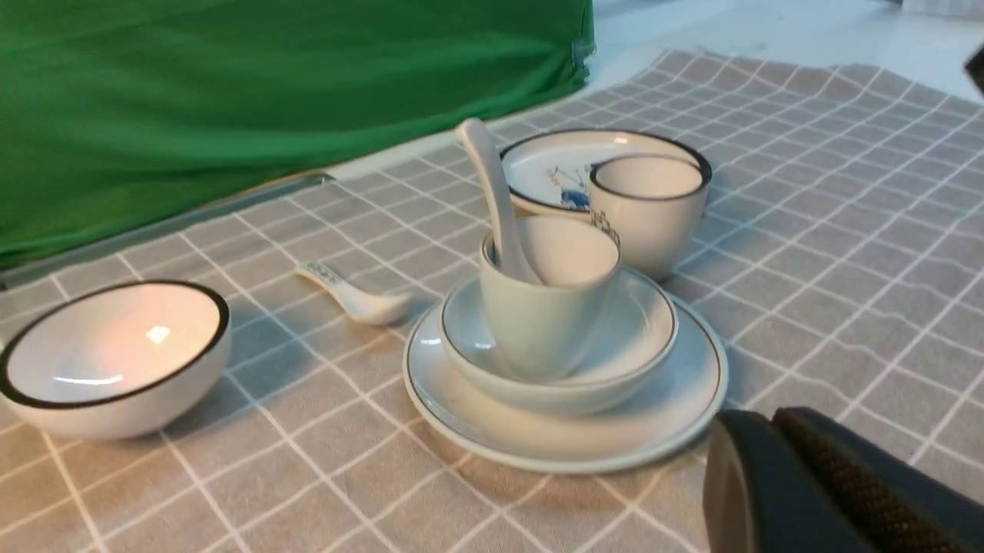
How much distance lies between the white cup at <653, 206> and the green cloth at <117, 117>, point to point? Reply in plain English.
The vector from the white cup at <653, 206> to the green cloth at <117, 117> has a length of 42 centimetres.
